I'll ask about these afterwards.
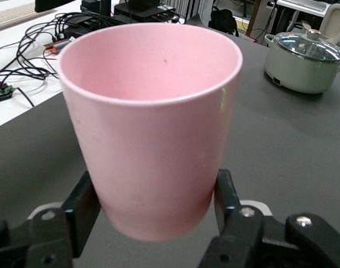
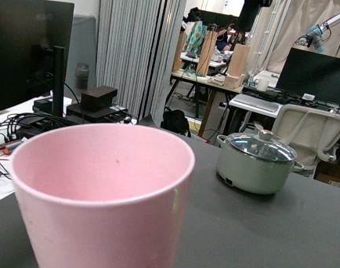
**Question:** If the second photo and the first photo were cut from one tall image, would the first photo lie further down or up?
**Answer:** Down.

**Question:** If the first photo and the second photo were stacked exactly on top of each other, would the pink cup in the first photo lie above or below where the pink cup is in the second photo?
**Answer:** Above.

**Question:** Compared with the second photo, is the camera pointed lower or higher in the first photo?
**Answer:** Lower.

